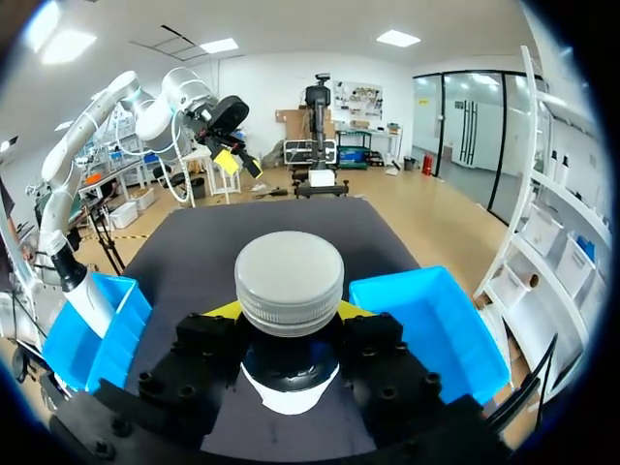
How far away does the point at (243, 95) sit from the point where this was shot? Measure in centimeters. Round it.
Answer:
340 centimeters
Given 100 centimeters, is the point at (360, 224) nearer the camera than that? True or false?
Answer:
True
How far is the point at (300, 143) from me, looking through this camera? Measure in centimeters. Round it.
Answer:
324 centimeters
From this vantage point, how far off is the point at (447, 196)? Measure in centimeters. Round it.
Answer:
263 centimeters
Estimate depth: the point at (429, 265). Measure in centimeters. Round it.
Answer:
142 centimeters
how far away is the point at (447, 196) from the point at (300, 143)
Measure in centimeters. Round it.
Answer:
258 centimeters
